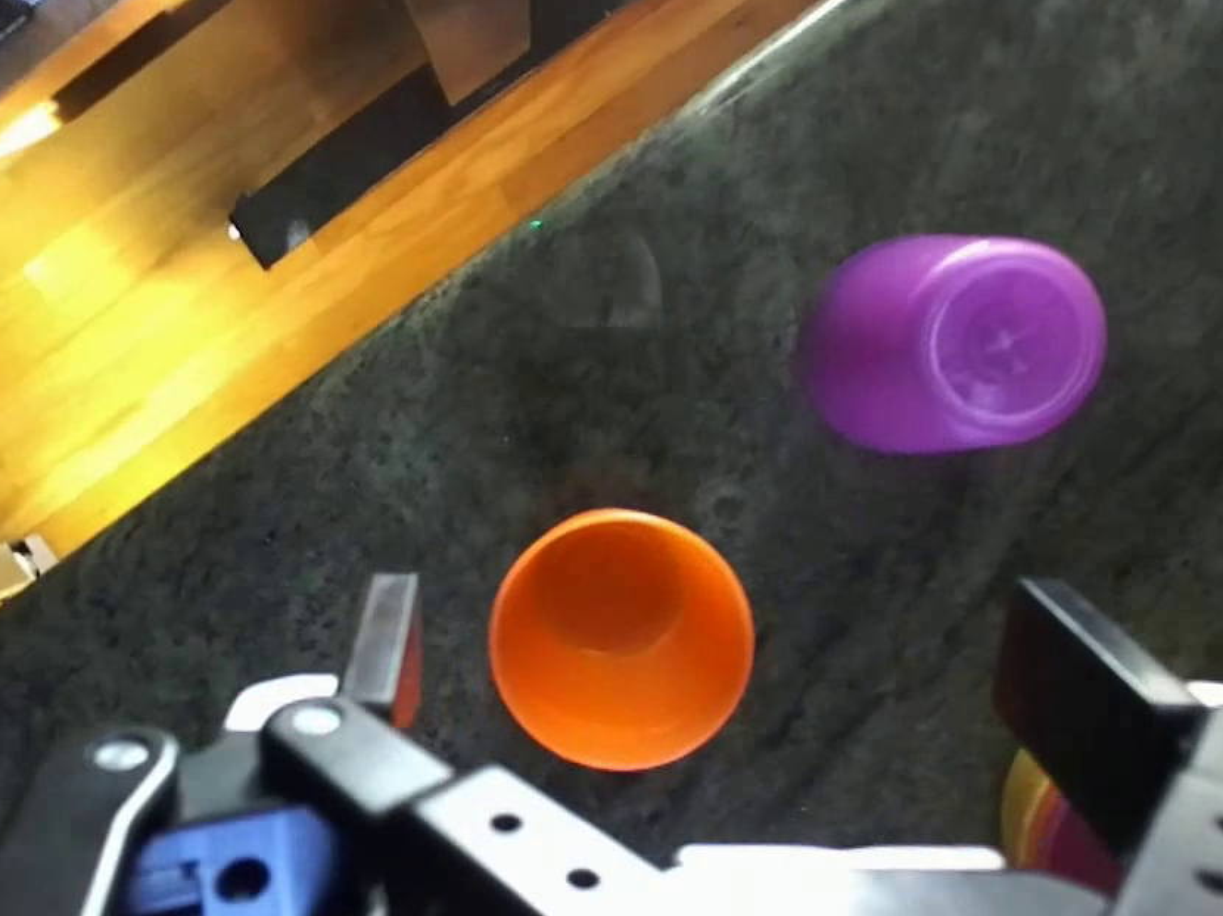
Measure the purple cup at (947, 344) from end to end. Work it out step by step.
Real size: about 10.2 cm
Edges: (799, 344), (1107, 344)
Size in the image = 1107 - 799 = 308 px
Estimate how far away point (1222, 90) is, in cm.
36.6
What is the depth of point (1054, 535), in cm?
38.8
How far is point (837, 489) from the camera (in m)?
0.390
